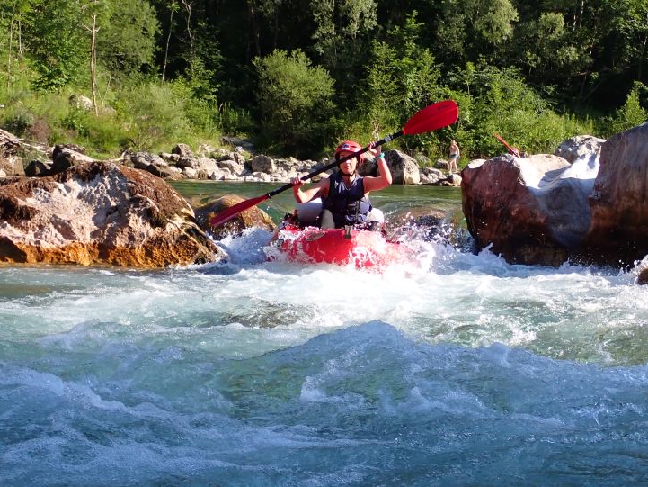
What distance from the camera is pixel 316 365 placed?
357cm

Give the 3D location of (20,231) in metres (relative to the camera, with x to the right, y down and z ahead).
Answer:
(-2.53, -0.10, 6.56)

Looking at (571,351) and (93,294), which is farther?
(93,294)

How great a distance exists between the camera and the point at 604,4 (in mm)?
27611

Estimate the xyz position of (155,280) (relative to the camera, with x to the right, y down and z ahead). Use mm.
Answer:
(-1323, 289, 6119)

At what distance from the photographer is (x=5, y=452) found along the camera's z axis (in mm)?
2631

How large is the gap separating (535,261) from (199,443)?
16.6ft

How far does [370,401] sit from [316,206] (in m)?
4.44

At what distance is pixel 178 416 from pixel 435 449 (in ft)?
3.30

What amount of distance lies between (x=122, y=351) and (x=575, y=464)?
7.29 ft

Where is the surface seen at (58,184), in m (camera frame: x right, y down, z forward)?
(-2.32, -0.52, 6.87)

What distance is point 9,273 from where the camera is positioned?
6.05 meters

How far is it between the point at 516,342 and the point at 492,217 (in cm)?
362

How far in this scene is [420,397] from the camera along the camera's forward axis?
3161 mm

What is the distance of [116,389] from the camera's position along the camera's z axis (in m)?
3.26

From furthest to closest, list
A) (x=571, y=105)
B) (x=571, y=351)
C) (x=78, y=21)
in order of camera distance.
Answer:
(x=571, y=105), (x=78, y=21), (x=571, y=351)

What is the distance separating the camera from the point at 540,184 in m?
7.55

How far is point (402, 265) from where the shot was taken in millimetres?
6532

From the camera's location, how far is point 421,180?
1786 cm

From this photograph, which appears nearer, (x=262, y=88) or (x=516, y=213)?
(x=516, y=213)

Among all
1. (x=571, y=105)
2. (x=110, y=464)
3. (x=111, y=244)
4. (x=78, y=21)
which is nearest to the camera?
(x=110, y=464)

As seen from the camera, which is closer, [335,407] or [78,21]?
[335,407]

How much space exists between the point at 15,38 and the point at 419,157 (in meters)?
12.7
